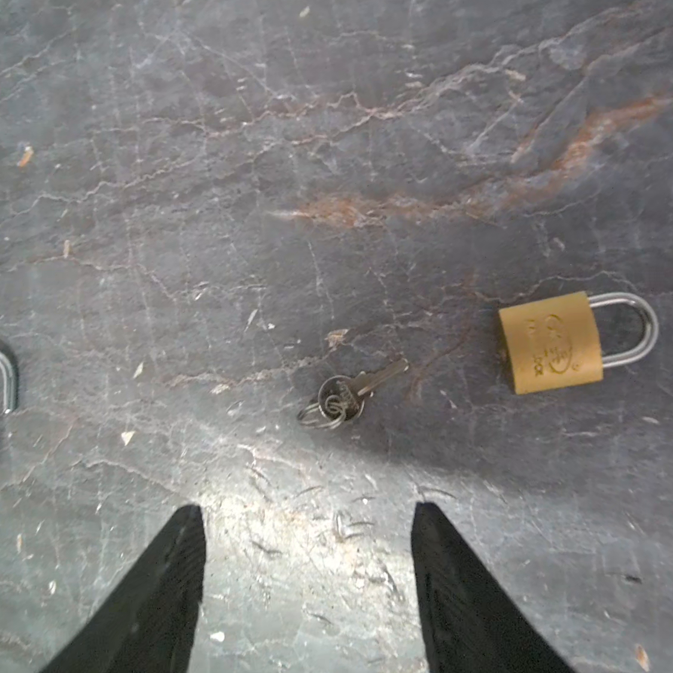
Q: If the arm jogs its gripper a bit to the right in the camera image, does that move it toward or away from the brass padlock?
A: toward
Q: Measuring the gap starting at the brass padlock and ending at the gripper, which direction would the ruler point, from the camera's view, right or left?
A: left
